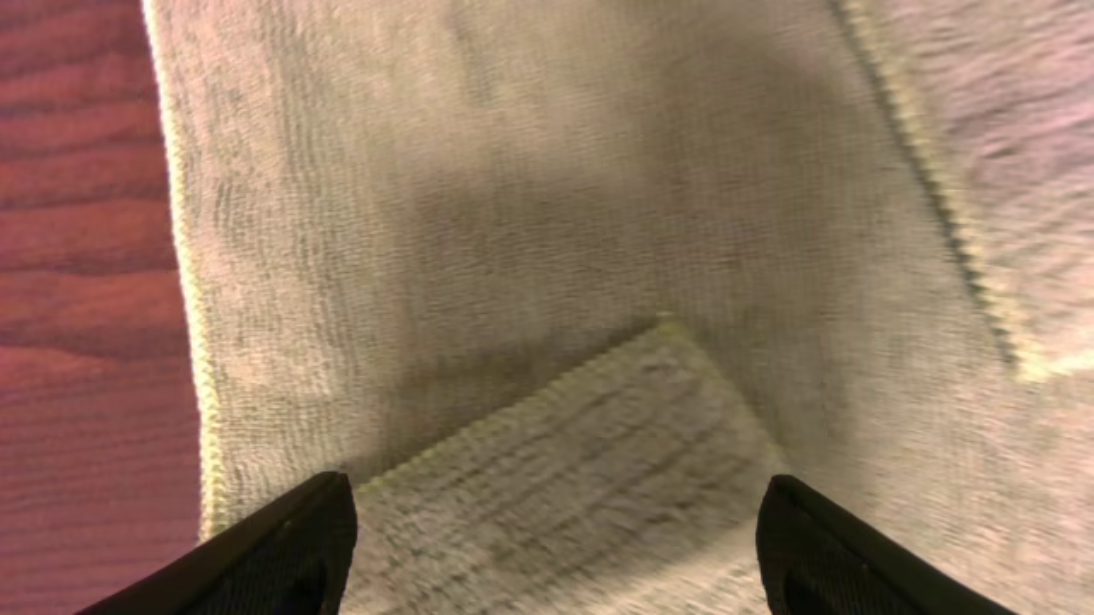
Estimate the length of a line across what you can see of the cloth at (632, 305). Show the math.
Physical span ≈ 17.0 cm
Endpoints: (188, 305), (1004, 305)
Apparent span = 1004 − 188 = 816 px
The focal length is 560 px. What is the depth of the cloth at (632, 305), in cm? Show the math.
Depth = focal length × physical span ÷ apparent span = 560 × 17.0 ÷ 816 = 11.7 cm
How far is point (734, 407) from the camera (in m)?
0.12
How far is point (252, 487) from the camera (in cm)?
12.2
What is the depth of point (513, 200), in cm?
11.8
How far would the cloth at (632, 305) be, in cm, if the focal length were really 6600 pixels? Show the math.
Depth = focal length × physical span ÷ apparent span = 6600 × 17.0 ÷ 816 = 137.5 cm
